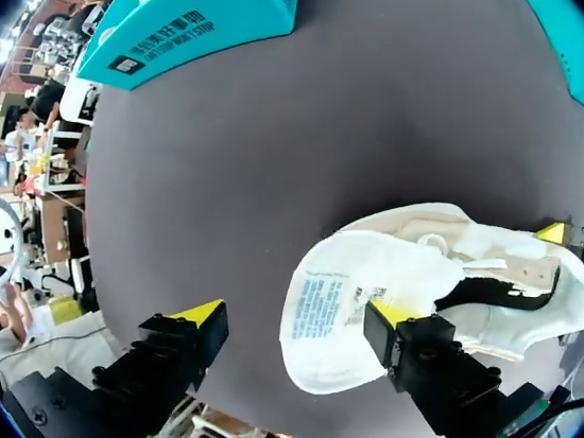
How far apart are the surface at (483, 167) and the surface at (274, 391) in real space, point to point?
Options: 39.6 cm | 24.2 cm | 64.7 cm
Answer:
39.6 cm
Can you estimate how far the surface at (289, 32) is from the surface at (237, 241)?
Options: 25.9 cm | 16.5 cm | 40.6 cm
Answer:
25.9 cm
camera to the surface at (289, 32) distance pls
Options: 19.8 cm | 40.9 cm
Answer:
19.8 cm
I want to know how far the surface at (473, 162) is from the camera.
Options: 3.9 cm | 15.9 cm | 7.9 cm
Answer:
15.9 cm
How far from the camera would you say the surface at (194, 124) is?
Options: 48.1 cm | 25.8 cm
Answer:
25.8 cm
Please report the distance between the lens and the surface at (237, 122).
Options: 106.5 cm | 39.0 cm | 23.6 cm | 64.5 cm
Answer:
23.6 cm
